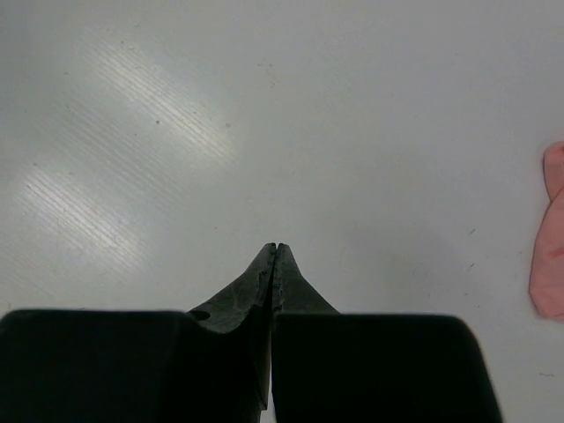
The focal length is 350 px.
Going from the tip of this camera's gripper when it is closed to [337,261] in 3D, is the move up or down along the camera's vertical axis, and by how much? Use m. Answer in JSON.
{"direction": "down", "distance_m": 0.032}

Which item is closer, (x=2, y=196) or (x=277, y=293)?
(x=277, y=293)

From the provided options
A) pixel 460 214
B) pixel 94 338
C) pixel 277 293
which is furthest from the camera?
pixel 460 214

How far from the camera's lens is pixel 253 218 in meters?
0.325

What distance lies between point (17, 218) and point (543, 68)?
1.787 feet

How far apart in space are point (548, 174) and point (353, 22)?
26.3cm

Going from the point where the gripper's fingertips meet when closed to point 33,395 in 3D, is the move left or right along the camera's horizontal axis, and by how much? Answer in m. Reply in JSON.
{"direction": "left", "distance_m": 0.017}

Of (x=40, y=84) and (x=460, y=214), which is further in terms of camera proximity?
(x=460, y=214)

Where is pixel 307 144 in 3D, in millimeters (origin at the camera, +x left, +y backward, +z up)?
(-17, -335, 63)

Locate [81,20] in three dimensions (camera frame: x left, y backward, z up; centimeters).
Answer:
(18.4, -30.4, 16.7)

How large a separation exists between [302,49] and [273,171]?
122mm

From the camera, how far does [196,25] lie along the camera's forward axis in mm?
319

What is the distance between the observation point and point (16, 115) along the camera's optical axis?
0.966 feet

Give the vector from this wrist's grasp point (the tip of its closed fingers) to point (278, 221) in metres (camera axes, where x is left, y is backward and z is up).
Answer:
(0.004, -0.180, 0.007)

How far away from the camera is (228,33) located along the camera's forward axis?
1.062ft

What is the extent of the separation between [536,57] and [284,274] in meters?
0.427

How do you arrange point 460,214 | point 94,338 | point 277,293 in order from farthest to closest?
1. point 460,214
2. point 277,293
3. point 94,338

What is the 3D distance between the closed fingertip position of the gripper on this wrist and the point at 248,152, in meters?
0.193

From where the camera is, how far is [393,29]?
0.350 meters

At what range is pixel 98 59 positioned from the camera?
305 millimetres

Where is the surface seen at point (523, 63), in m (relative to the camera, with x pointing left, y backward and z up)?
(-0.255, -0.373, 0.160)

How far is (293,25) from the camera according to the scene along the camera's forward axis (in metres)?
0.334

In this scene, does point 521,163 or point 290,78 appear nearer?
point 290,78

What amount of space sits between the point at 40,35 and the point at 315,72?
24.6cm

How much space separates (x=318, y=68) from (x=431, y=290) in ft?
0.820

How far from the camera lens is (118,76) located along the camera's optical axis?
30.8cm

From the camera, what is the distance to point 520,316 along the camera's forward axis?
0.369 meters
